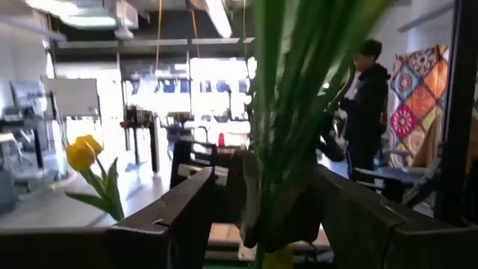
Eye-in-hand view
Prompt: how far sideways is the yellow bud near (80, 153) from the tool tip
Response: 0.235 m left

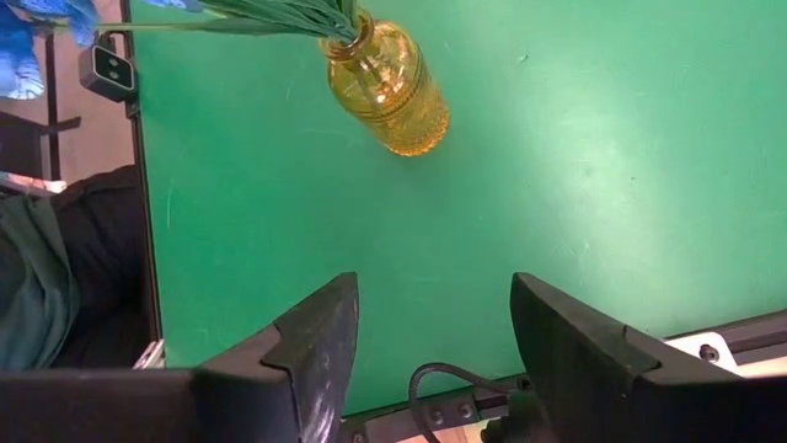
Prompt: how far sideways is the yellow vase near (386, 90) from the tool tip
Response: 0.018 m left

